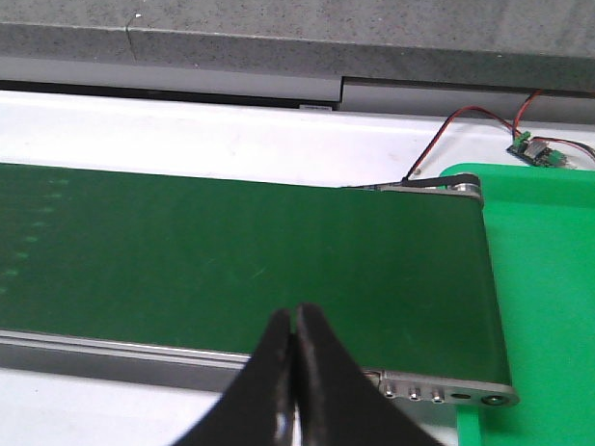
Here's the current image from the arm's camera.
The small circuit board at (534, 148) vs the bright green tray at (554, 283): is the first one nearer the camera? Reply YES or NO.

NO

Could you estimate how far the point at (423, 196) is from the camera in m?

0.375

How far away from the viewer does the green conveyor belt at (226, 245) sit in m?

0.348

